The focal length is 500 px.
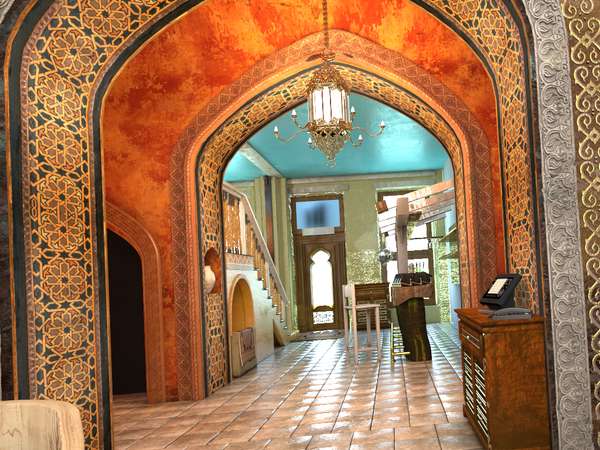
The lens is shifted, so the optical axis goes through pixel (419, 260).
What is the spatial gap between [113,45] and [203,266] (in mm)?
3138

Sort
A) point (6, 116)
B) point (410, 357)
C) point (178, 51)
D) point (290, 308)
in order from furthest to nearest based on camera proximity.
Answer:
point (290, 308) > point (410, 357) > point (178, 51) > point (6, 116)

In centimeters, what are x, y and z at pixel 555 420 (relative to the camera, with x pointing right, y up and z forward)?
(96, -112, 348)

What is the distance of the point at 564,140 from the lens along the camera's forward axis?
345cm

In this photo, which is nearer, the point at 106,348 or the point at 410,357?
the point at 106,348

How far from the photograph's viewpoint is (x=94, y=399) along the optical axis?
415 centimetres

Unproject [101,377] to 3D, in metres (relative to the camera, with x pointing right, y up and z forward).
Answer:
(-2.71, -1.00, 4.26)

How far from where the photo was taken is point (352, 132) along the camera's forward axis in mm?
10255

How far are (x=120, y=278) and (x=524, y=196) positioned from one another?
6.16 meters

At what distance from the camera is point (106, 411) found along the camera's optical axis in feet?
14.2

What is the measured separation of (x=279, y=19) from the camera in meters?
6.41

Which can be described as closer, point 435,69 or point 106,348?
point 106,348

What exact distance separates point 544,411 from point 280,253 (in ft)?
37.6

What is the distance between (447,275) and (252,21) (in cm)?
933

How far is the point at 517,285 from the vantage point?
13.9ft

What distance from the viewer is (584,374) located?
3406 millimetres

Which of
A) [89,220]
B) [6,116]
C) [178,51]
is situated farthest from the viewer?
[178,51]

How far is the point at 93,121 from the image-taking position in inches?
171

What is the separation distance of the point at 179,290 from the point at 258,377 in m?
2.00

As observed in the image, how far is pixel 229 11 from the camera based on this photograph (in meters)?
6.30

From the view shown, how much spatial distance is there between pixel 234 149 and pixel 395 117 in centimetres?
321

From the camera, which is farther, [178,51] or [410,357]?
[410,357]

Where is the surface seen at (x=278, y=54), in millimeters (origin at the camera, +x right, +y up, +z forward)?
(-1907, 2711, 6549)
